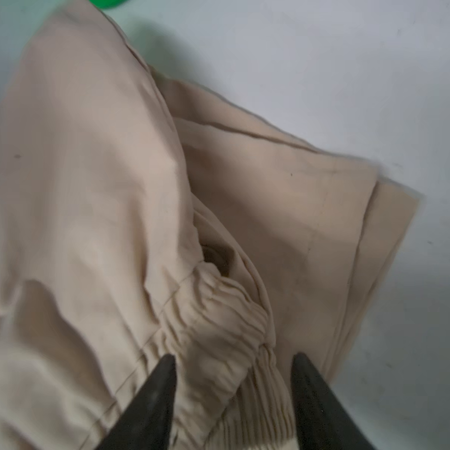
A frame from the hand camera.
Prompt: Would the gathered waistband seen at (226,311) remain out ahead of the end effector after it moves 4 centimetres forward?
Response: Nope

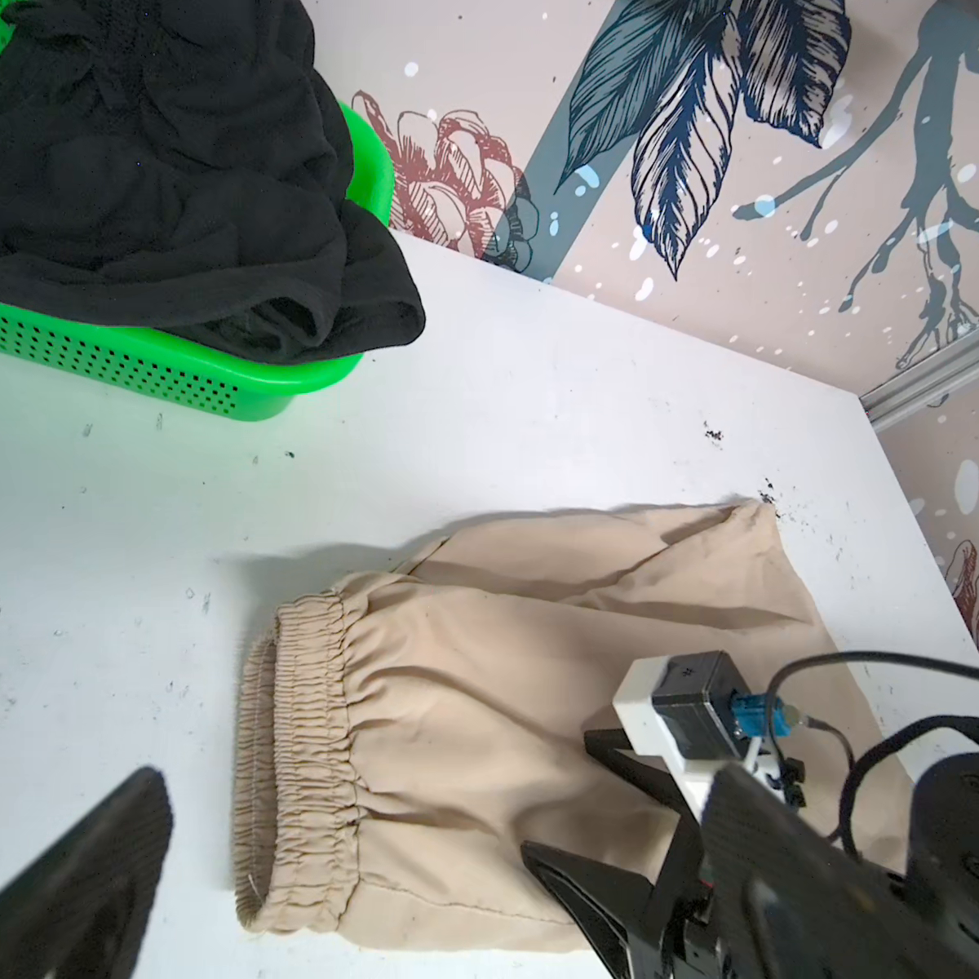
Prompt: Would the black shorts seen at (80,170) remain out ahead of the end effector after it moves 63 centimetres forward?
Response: Nope

